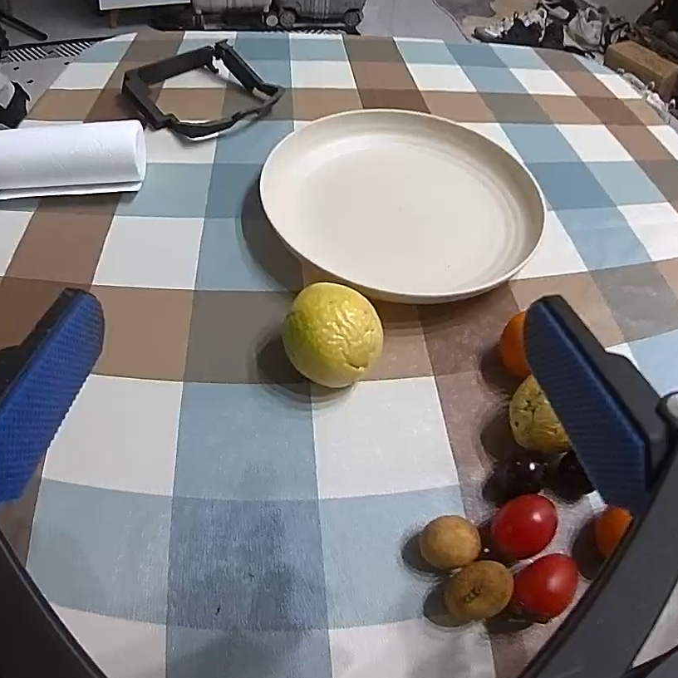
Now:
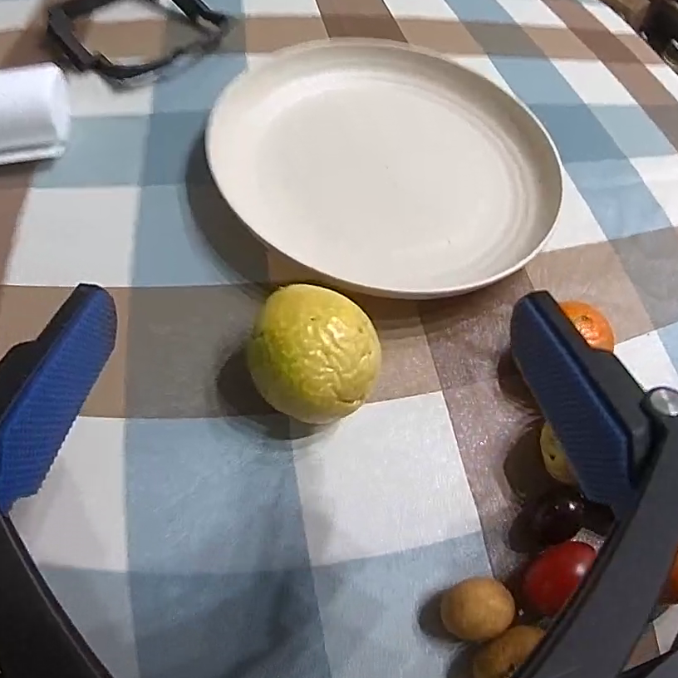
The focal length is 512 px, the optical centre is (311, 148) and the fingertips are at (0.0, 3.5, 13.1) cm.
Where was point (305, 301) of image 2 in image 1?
[327, 291]
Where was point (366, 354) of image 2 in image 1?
[370, 330]
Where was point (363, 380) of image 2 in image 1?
[366, 350]
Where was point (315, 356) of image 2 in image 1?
[330, 326]
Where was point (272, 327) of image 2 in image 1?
[301, 308]
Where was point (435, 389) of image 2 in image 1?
[428, 374]
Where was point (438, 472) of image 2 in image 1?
[426, 436]
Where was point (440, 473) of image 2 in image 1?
[428, 436]
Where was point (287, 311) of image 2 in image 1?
[313, 297]
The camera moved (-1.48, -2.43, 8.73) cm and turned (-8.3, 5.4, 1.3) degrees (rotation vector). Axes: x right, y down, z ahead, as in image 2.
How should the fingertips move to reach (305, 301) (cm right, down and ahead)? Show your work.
Match in image 1: (327, 291)
Lens distortion: small
Corrected for the turn = (327, 291) rotated by (8.3, -5.4, -1.3) degrees = (281, 214)
Parallax in y = 214 - 301 = -87 px
Pixels from centre = 214 - 148 = 66 px
Depth = (focal length * move down - pixels from centre * move ahead) / parallax = (512 * (-2.43) - 66 * 8.73) / (-87) = (-1244.16 - 576.18) / (-87) = -1820.34 / (-87) = 20.9 cm
Right of the camera: about -0.2 cm
Down from the camera: about 6.4 cm
From the fingertips = (right, down, depth) - fingertips = (-0.2, 6.4, 20.9) - (0.0, 3.5, 13.1) = (-0.2, 2.9, 7.8) cm
Would closing now pinch that exact spot? no
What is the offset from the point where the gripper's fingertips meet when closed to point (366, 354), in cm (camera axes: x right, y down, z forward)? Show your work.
Match in image 1: (370, 330)
Lens distortion: small
Corrected for the turn = (370, 330) rotated by (8.3, -5.4, -1.3) degrees = (323, 248)
Parallax in y = 248 - 354 = -106 px
Pixels from centre = 248 - 148 = 100 px
Depth = (focal length * move down - pixels from centre * move ahead) / parallax = (512 * (-2.43) - 100 * 8.73) / (-106) = (-1244.16 - 873) / (-106) = -2117.16 / (-106) = 20.0 cm
Right of the camera: about 2.3 cm
Down from the camera: about 8.5 cm
From the fingertips = (right, down, depth) - fingertips = (2.3, 8.5, 20.0) - (0.0, 3.5, 13.1) = (2.3, 5.0, 6.9) cm
Would closing now pinch that exact spot? no
